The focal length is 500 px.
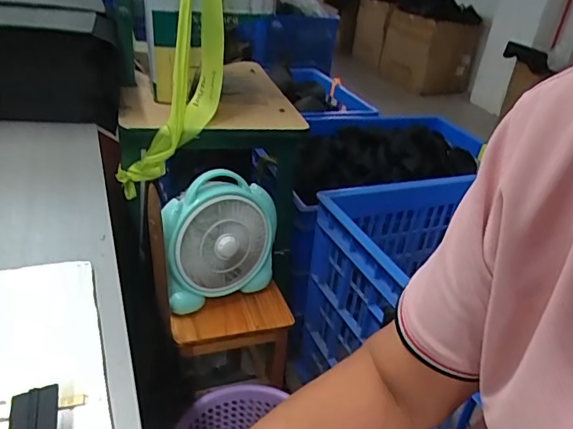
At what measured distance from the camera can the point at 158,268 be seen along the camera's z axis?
2.583ft

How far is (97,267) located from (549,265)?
42.1 centimetres

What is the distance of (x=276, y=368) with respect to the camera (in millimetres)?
984

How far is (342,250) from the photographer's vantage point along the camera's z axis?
96.2 centimetres

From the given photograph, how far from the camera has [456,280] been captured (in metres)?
0.307

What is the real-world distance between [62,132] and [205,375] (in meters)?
0.756

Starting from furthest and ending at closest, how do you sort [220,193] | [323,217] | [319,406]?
[323,217] → [220,193] → [319,406]

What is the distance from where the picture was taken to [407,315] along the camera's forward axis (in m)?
0.364

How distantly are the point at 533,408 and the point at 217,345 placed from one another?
26.99 inches

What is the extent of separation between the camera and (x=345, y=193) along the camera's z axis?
40.66 inches

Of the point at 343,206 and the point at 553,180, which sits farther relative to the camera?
the point at 343,206

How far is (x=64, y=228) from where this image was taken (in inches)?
23.34

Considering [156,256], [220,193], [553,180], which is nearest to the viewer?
[553,180]

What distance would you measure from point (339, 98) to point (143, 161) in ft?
4.658

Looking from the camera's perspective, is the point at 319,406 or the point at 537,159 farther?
the point at 319,406

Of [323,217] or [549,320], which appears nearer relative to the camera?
[549,320]

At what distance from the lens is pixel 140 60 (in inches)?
43.96

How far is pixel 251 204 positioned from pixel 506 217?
26.73 inches

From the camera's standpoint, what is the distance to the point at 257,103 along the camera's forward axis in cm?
102.9

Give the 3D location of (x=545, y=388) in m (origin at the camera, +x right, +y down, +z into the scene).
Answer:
(0.133, 0.089, 0.254)

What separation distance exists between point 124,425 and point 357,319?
2.153 ft

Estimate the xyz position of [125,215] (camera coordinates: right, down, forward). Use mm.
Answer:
(-342, 2, 1055)

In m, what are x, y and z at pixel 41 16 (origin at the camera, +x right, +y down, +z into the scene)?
(-0.389, -0.316, 0.791)
